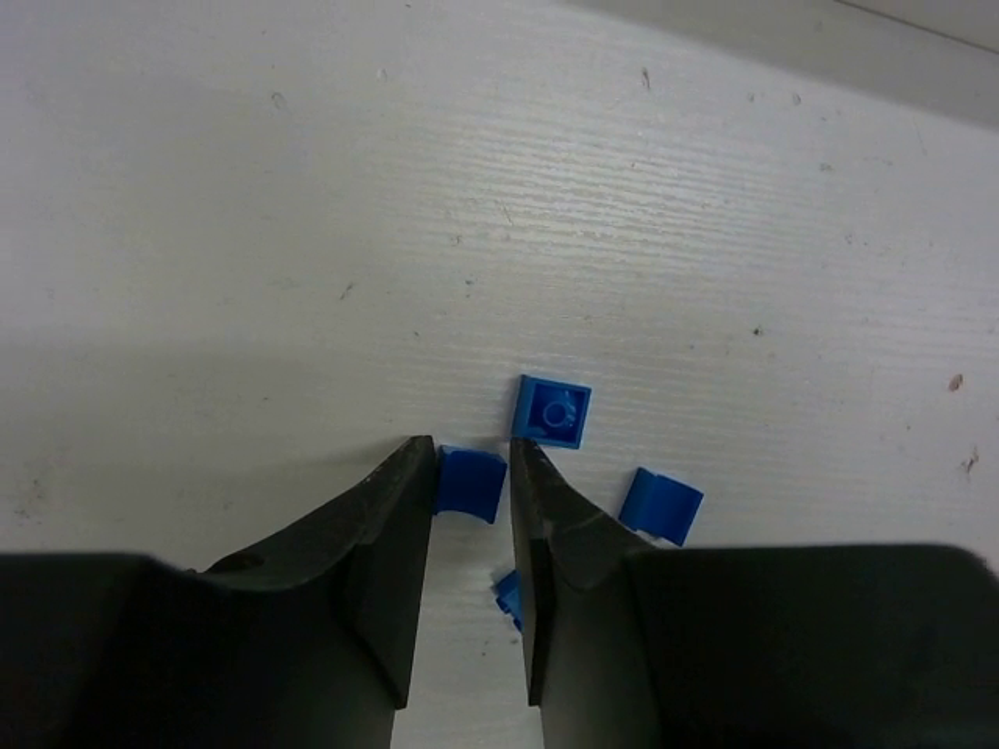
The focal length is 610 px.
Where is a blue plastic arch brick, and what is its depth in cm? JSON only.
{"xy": [470, 484], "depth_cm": 15.3}
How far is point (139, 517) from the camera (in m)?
0.141
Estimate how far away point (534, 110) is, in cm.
14.9
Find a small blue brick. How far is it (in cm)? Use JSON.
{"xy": [550, 414], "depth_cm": 15.2}
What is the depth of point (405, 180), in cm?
14.4
